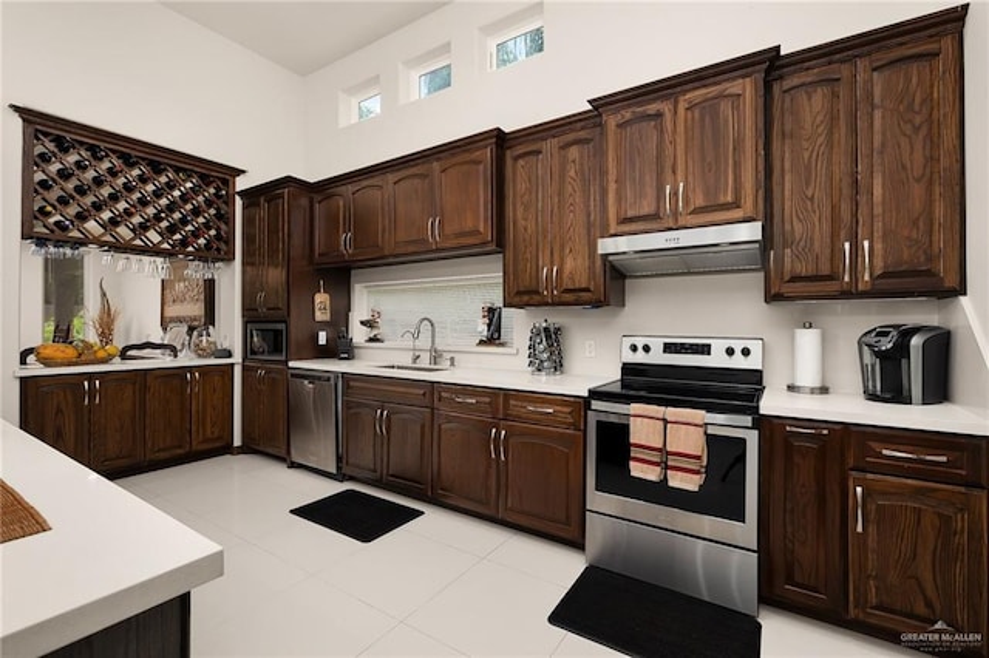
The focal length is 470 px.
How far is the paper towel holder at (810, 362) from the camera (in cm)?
236.1
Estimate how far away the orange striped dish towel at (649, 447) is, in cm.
222.1
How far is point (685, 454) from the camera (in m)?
2.12
